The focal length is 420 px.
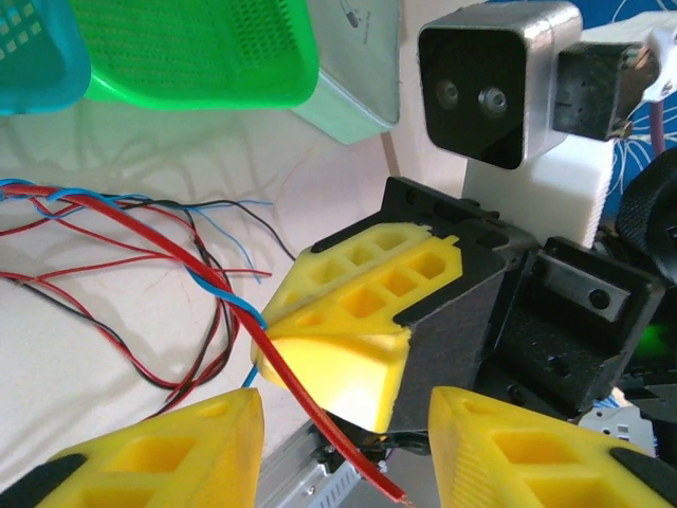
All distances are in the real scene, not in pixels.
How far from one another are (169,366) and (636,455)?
15.14 inches

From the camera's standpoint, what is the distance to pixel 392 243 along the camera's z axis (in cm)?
13.2

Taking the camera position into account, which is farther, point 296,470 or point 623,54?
point 296,470

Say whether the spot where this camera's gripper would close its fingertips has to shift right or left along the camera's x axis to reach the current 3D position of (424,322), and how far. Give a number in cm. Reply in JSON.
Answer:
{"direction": "right", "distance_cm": 2.0}

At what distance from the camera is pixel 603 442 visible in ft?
0.215

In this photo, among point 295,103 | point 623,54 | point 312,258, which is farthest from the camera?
point 295,103

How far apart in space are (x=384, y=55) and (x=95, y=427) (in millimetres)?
563

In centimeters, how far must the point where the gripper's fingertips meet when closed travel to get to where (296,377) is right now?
1.7

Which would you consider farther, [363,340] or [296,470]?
[296,470]

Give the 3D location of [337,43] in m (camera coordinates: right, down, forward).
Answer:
(-0.002, -0.256, 0.505)

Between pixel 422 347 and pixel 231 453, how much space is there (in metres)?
0.055

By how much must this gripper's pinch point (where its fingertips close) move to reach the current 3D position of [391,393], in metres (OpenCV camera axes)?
(0.012, 0.001, 0.014)

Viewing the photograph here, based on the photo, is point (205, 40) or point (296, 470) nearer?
point (205, 40)

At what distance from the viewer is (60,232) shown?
0.325 metres

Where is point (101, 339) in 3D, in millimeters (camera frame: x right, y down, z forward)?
(-195, 70, 339)

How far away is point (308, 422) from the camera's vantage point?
20.00 inches

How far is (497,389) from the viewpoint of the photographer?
0.459 ft

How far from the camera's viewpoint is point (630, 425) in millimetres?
390

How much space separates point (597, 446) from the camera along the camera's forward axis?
0.211 ft

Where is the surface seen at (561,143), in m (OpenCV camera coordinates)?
(0.069, -0.034, 0.129)

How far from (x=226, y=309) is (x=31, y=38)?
0.898 feet

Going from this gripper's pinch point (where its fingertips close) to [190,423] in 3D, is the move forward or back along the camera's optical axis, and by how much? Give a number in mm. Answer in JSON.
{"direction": "back", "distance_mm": 20}

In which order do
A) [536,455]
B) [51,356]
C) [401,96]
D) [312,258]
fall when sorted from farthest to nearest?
1. [401,96]
2. [51,356]
3. [312,258]
4. [536,455]

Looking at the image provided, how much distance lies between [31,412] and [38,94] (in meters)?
0.220

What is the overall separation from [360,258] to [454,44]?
6.8cm

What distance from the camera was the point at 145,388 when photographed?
362 mm

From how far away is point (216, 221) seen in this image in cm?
44.1
